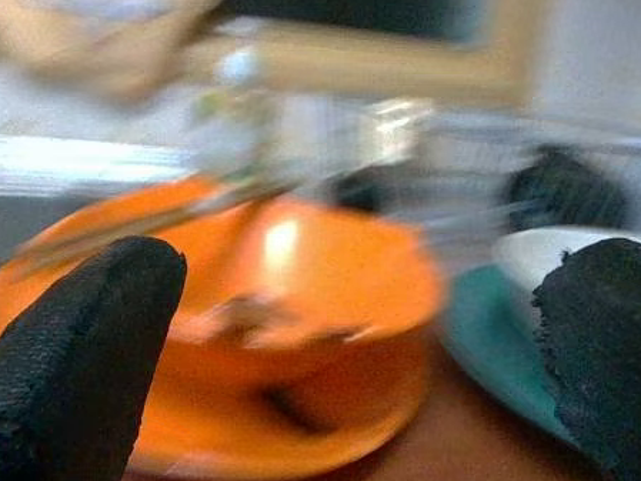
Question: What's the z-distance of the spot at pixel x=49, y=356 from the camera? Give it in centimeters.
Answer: 6.4 centimeters.

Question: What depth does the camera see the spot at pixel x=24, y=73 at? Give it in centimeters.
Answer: 60.6 centimeters.

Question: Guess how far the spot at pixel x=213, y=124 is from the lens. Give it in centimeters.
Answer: 55.0 centimeters.

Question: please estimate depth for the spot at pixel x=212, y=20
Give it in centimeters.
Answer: 68.9 centimeters.

